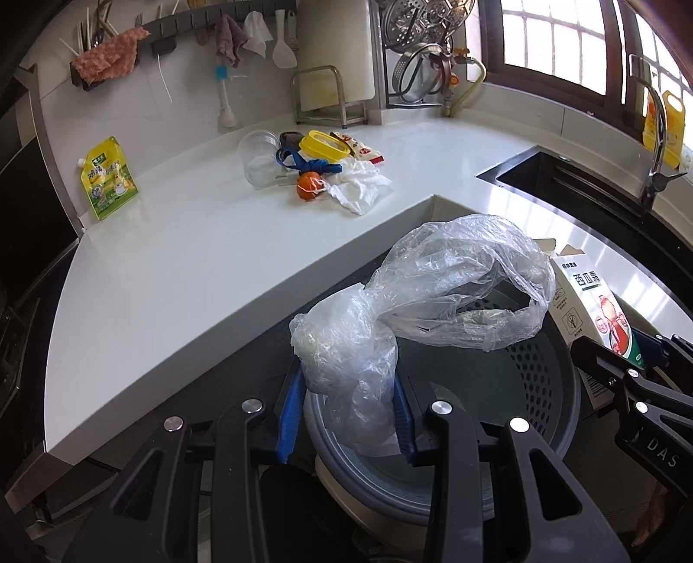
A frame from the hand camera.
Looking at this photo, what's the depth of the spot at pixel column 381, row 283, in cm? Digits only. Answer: 11.4
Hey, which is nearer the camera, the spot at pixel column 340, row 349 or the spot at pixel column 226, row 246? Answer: spot at pixel column 340, row 349
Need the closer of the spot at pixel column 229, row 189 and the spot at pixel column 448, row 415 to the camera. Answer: spot at pixel column 448, row 415
